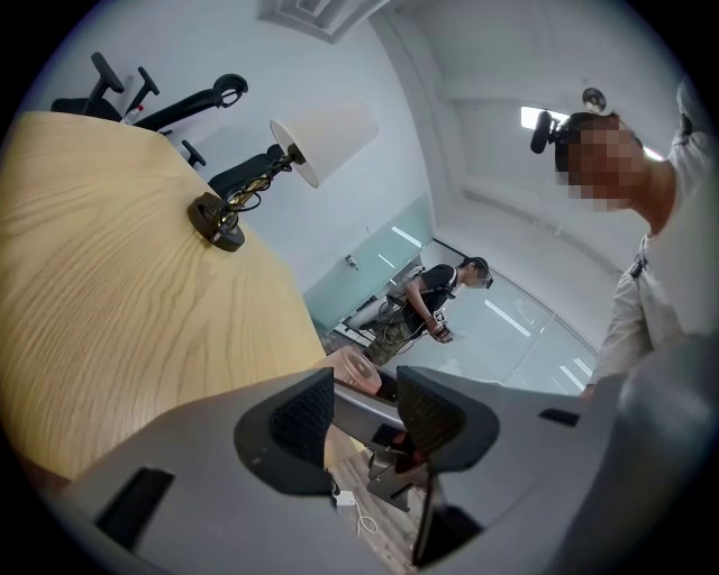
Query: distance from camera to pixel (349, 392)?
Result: 11 centimeters.
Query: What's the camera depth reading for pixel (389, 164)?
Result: 156 centimeters.
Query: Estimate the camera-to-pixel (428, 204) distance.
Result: 215 centimeters.
